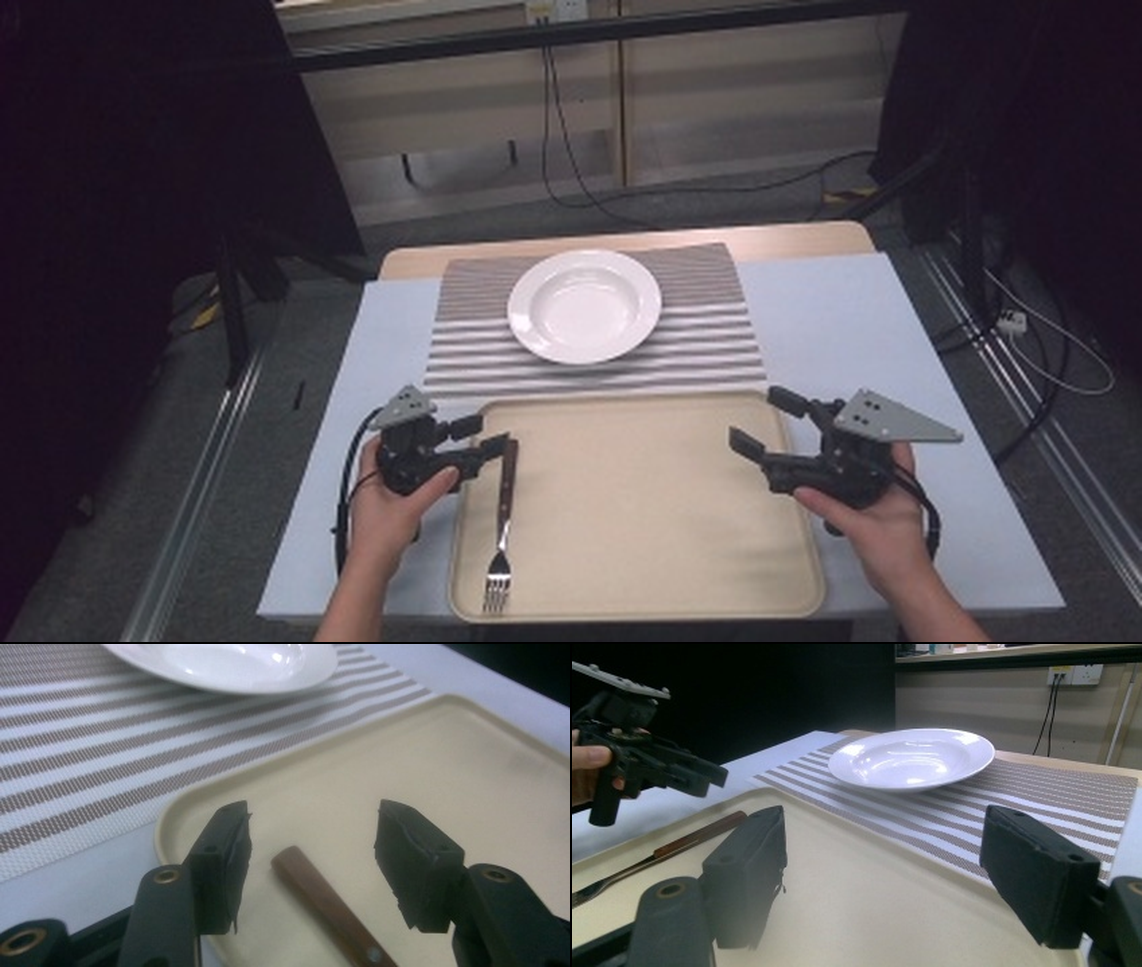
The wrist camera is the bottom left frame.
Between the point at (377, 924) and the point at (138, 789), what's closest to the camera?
The nearer to the camera, of the point at (377, 924) and the point at (138, 789), is the point at (377, 924).

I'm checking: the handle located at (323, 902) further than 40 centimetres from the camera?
no

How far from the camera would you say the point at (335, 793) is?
Along the camera's viewing axis, the point at (335, 793) is 19.9 centimetres out.

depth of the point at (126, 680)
The point at (126, 680) has a depth from the camera of 23.2 centimetres.

